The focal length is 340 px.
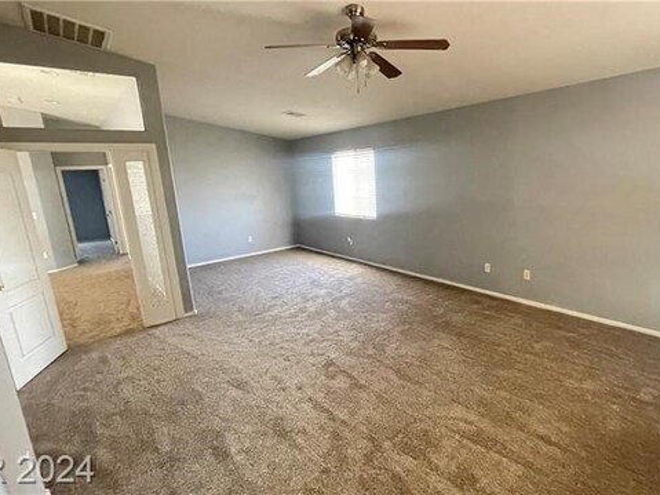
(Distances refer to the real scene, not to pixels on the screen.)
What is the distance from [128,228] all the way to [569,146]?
15.5 feet

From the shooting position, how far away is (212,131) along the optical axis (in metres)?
6.95

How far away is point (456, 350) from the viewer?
297 centimetres

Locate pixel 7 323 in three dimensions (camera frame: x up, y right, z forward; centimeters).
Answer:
(-61, -254, 309)

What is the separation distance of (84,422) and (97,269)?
5400mm

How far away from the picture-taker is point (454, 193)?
450cm

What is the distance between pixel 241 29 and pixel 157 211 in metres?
2.20

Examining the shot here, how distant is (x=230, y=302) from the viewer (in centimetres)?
476

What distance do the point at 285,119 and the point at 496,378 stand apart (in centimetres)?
488

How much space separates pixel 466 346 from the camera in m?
3.03

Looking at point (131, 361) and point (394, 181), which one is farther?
point (394, 181)

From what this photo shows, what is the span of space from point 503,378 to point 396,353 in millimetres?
903

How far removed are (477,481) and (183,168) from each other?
21.8 ft

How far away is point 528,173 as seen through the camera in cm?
362

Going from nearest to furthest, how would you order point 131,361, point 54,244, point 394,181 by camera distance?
point 131,361 < point 394,181 < point 54,244

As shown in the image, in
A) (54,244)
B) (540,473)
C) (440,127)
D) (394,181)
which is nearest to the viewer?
(540,473)

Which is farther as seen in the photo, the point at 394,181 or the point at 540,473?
the point at 394,181

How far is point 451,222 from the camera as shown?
15.1 feet

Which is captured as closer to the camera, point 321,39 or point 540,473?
point 540,473

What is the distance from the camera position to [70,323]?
178 inches

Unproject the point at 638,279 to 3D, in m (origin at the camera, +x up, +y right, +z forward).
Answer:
(-0.30, 2.90, 2.90)

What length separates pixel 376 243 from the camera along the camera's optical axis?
603 centimetres

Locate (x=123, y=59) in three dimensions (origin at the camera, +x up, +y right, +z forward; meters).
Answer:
(1.90, -2.06, 3.77)
